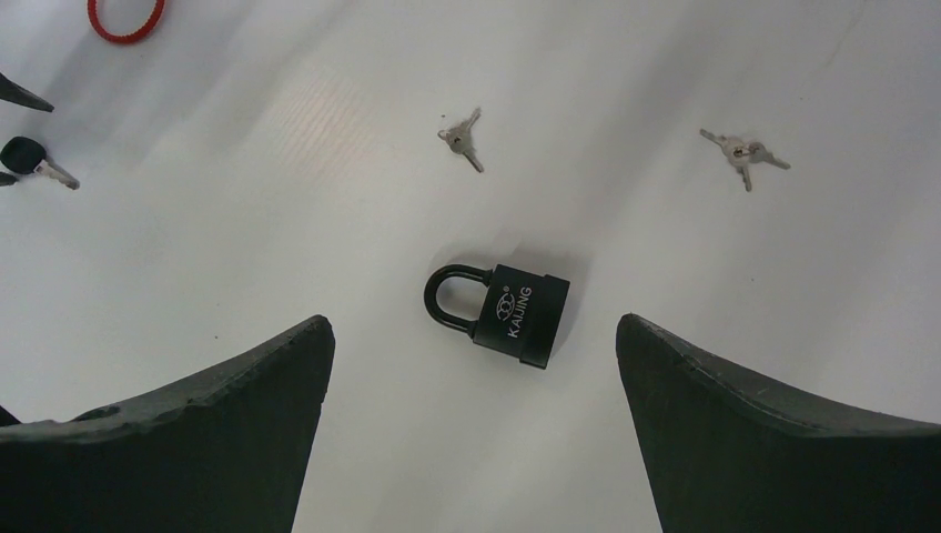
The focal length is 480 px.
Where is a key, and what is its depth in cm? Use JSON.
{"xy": [24, 158], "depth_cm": 35.1}
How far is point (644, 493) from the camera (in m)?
0.29
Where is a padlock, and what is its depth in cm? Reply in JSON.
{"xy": [514, 328], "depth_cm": 29.1}
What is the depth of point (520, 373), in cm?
31.2
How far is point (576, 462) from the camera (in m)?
0.30
